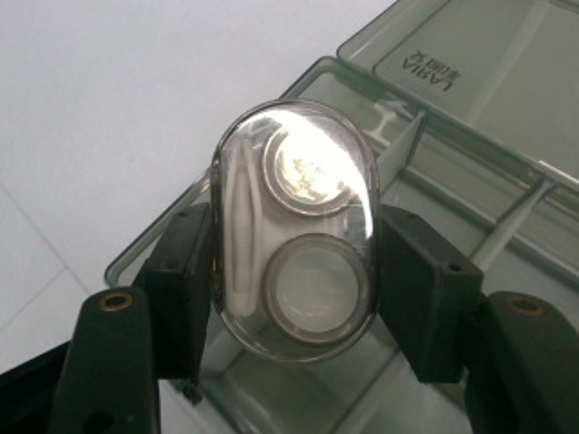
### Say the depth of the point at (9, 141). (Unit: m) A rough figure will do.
That's 0.22 metres.

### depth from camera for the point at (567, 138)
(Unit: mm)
188 millimetres.

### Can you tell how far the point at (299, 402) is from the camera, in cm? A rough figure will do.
Somewhere near 16 centimetres.

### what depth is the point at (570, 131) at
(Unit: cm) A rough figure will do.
19 centimetres.

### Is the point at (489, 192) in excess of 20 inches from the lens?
No

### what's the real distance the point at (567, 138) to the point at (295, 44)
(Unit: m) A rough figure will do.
Around 0.14 metres, point to point.

